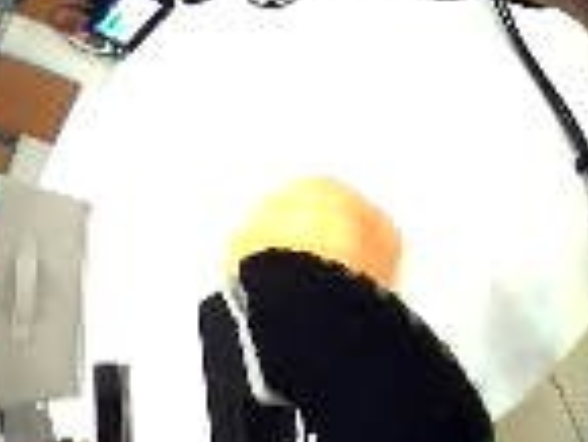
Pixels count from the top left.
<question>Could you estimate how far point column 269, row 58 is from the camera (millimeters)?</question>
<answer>363 millimeters.</answer>
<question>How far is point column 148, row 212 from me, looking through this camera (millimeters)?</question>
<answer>375 millimeters.</answer>
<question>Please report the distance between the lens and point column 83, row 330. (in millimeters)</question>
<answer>380 millimeters.</answer>
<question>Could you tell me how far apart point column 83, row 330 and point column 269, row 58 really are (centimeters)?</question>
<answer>45.7 centimeters.</answer>
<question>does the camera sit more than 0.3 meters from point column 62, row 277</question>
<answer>Yes.</answer>
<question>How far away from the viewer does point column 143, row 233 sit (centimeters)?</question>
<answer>36.7 centimeters.</answer>
